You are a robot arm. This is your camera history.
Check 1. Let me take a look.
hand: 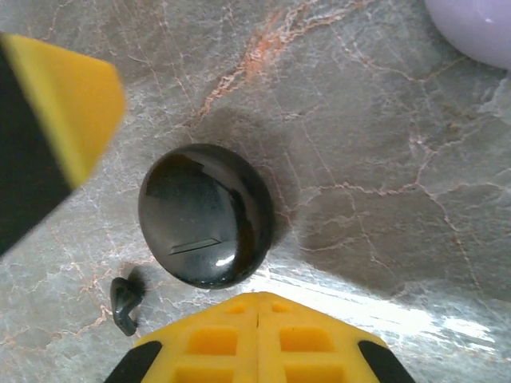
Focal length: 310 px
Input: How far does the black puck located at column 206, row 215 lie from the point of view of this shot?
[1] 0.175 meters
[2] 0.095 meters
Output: 2
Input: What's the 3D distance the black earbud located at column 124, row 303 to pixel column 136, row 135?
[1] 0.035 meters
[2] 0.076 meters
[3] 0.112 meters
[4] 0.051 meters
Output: 2
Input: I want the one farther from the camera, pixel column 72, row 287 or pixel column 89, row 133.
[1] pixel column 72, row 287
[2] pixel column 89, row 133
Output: 1
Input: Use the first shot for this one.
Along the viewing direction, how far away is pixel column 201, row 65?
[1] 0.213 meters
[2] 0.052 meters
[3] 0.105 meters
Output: 3
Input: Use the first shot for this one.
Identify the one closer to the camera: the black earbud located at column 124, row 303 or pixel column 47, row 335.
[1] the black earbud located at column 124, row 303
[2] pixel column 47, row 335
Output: 1
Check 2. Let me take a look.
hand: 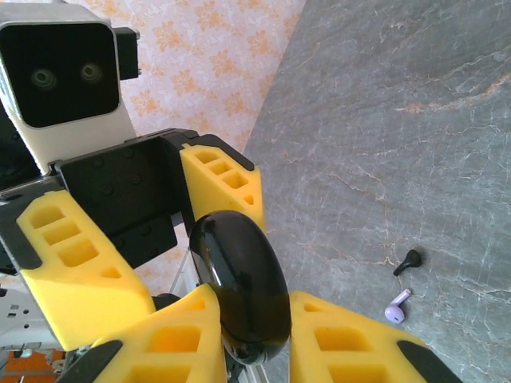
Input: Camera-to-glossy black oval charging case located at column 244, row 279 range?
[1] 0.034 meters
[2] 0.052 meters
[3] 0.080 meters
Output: 3
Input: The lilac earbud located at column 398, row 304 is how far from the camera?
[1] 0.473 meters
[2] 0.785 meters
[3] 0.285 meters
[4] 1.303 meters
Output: 3
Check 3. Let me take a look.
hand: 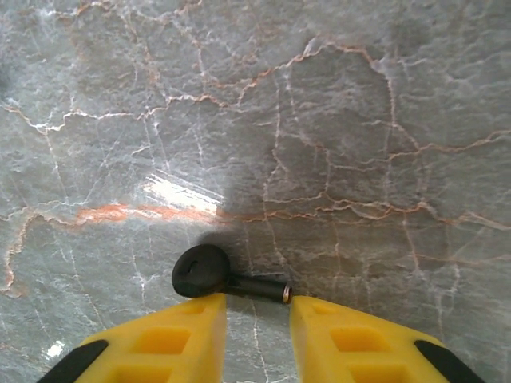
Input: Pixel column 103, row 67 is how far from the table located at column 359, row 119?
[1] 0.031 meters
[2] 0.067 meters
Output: 2
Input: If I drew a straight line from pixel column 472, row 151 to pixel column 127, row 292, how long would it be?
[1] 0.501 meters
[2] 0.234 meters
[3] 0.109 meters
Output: 3
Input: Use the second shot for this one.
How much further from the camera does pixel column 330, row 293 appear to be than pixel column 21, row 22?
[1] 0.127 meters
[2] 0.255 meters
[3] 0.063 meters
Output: 2
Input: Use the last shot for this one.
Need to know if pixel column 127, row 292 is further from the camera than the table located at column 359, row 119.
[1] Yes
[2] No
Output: 1
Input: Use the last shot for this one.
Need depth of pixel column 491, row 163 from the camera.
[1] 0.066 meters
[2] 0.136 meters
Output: 1
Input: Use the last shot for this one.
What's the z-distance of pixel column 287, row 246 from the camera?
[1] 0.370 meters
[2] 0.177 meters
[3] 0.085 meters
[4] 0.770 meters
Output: 3
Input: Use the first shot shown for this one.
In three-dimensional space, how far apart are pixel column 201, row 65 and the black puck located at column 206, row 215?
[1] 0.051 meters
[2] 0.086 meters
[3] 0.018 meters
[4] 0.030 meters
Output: 1
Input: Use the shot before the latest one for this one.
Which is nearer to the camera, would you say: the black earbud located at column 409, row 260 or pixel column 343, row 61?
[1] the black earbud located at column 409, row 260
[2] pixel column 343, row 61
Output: 1
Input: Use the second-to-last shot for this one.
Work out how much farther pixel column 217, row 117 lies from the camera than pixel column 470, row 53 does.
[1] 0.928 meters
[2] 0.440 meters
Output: 2
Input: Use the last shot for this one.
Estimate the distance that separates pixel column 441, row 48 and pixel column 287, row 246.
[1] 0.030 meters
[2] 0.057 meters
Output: 2
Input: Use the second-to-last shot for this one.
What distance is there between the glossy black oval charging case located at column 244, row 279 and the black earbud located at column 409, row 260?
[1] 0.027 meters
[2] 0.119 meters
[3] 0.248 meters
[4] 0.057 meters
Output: 3
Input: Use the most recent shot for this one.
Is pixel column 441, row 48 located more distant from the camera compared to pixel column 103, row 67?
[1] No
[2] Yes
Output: 1
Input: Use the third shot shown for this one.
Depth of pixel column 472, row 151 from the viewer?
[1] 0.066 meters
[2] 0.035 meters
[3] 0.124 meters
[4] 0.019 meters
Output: 1
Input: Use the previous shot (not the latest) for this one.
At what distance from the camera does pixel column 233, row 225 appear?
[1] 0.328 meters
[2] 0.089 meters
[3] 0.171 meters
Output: 2
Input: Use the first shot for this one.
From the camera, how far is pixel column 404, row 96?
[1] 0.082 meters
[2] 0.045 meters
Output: 1
